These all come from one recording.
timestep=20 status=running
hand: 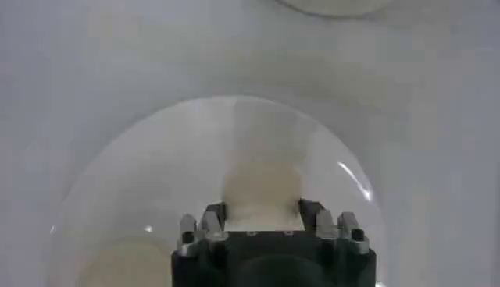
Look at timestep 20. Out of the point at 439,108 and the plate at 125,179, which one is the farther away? The point at 439,108.
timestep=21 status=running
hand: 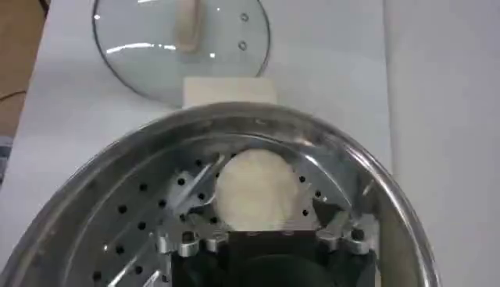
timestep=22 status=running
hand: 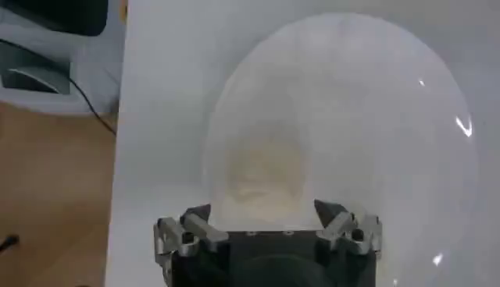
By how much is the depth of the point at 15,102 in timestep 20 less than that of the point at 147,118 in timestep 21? 173 mm.
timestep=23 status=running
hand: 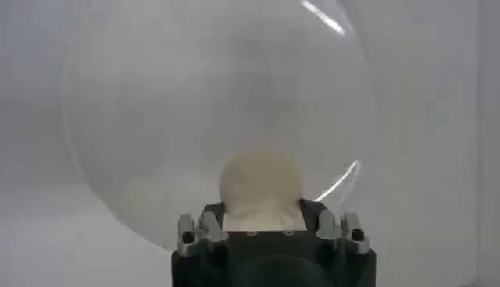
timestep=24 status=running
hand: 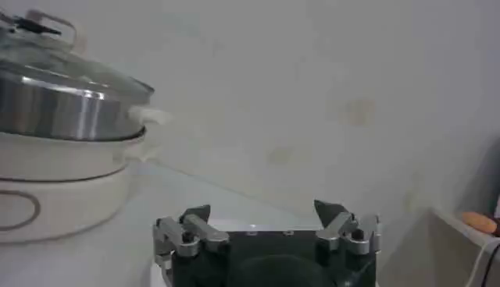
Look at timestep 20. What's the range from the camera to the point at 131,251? Approx. 227 mm.
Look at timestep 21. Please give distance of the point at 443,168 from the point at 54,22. Approx. 712 mm.
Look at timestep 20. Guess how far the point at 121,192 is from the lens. Approx. 222 mm.
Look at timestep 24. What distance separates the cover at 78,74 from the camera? Approx. 309 mm.
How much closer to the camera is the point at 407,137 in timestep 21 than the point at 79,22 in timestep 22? 191 mm.
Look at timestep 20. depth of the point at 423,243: Approx. 299 mm.
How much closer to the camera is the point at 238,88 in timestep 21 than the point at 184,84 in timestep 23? 46 mm.
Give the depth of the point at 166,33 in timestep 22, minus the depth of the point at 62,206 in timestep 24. -73 mm.
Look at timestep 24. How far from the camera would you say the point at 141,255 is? Approx. 370 mm.
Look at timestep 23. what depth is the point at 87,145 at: Approx. 237 mm.
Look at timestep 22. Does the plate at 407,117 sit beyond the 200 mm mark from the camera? Yes.
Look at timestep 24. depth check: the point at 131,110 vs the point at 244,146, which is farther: The point at 244,146.
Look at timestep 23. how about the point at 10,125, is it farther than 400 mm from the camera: No.
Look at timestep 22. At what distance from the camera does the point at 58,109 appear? Approx. 738 mm.
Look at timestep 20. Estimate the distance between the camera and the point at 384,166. Approx. 292 mm.
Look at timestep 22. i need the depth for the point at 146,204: Approx. 253 mm.
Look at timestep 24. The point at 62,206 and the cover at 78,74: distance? Approx. 170 mm.
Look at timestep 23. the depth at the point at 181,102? Approx. 260 mm.
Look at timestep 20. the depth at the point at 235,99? Approx. 235 mm.
